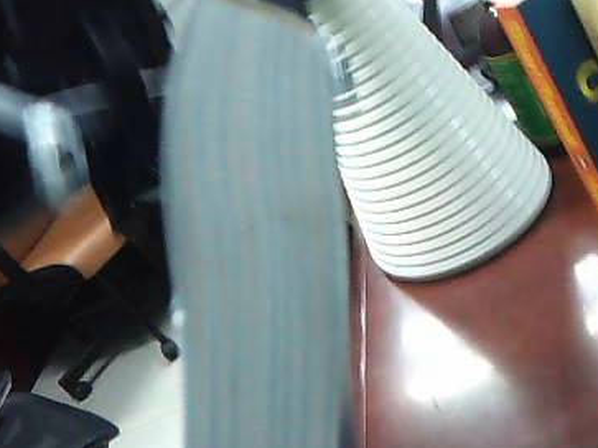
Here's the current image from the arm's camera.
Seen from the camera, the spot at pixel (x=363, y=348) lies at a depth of 593 millimeters.
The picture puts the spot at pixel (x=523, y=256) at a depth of 569 millimeters.
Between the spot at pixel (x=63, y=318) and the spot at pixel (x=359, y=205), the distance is 2491 millimeters.
